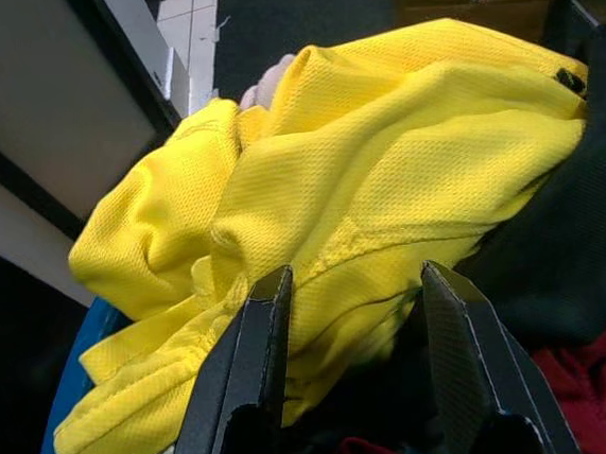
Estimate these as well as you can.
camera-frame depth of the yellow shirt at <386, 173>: 12 cm
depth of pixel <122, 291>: 16 cm
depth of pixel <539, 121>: 13 cm
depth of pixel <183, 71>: 105 cm
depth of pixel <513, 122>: 13 cm
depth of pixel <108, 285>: 16 cm
